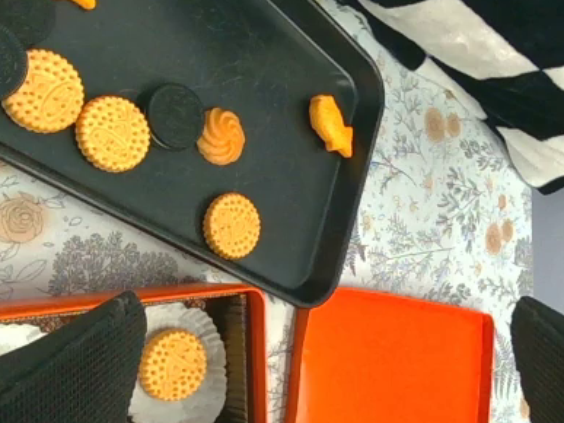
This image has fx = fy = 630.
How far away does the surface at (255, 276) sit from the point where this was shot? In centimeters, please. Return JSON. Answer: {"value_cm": 49.2}
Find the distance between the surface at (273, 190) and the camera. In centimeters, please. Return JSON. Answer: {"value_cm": 51.3}
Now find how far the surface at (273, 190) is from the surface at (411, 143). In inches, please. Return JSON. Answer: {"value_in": 8.2}
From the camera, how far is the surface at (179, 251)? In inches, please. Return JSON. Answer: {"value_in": 17.8}
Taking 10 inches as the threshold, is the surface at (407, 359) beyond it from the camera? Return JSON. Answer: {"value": true}
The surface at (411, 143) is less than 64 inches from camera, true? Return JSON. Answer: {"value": true}
